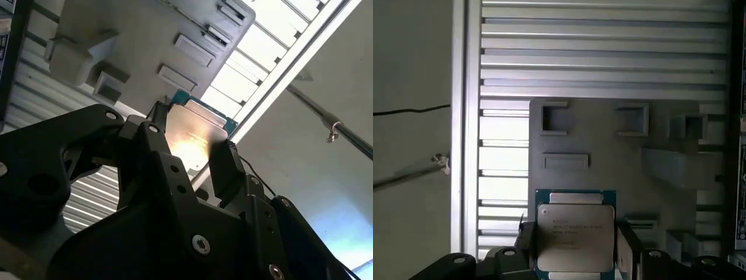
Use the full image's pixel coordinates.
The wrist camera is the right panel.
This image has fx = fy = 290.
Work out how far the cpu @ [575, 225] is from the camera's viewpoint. Close to 15.6cm.
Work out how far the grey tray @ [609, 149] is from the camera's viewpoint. Close to 36.6cm.
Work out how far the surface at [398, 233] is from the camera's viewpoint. Close to 119.9cm.
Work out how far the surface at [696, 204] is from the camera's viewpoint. Close to 37.1cm.
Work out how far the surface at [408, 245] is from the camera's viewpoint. Close to 120.2cm.
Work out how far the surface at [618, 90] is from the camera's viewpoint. Close to 37.1cm.
